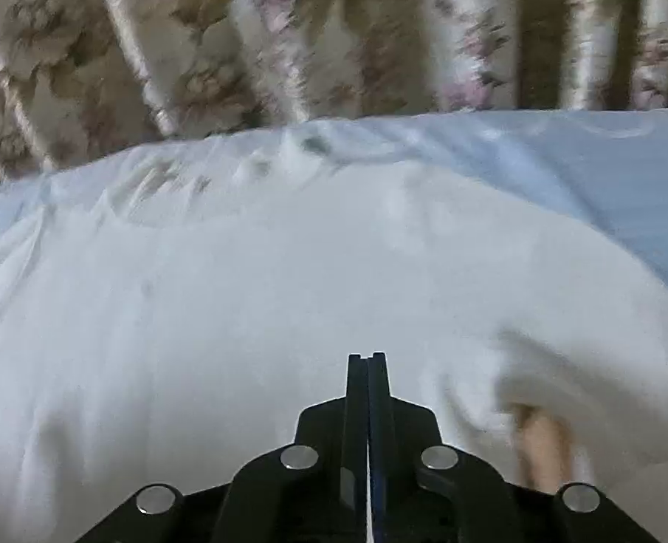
<question>The surface at x=81, y=407 vs the surface at x=583, y=63: is the first one nearer the camera?</question>
<answer>Yes</answer>
<question>Please compute the straight-line distance between the surface at x=592, y=223 and the surface at x=180, y=182. In inches, please.</question>
<answer>12.0</answer>
<question>Please compute the straight-line distance between the surface at x=73, y=108 and the surface at x=517, y=79. In inches, please.</question>
<answer>24.9</answer>
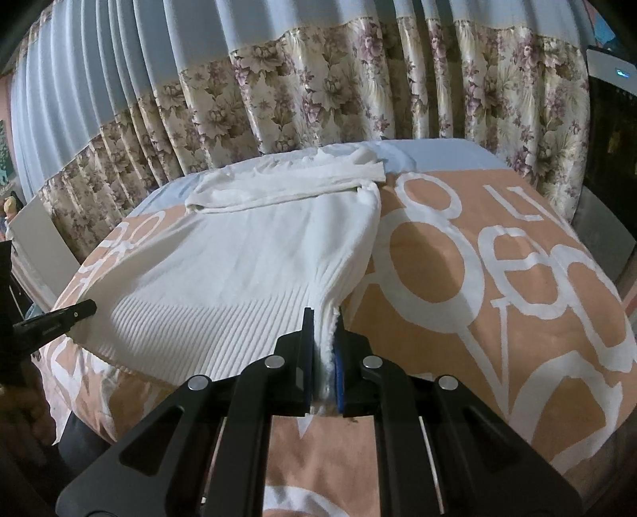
<question>The surface at x=128, y=140 vs the surface at x=346, y=380: is the first one nearer the camera?</question>
<answer>No</answer>
<question>Please compute the straight-line distance between the surface at x=467, y=68 and the surface at x=346, y=380. In inches, please.</question>
<answer>34.2</answer>
<question>Please compute the straight-line distance between the surface at x=128, y=140 and the surface at x=191, y=190. In inches, please.</question>
<answer>25.6</answer>
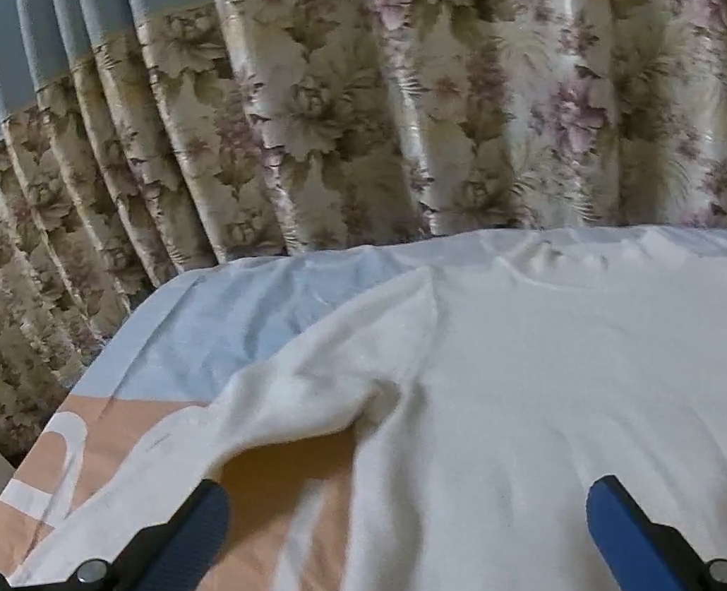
<question>The surface at x=158, y=48 vs the surface at x=109, y=438: is the first one nearer the camera?</question>
<answer>No</answer>
<question>Please compute the straight-line distance between the surface at x=109, y=438 and the surface at x=158, y=48. In inches, please.</question>
<answer>23.0</answer>
<question>Please compute the straight-line distance between the surface at x=478, y=114 and the surface at x=285, y=322. In inches, please.</question>
<answer>17.4</answer>
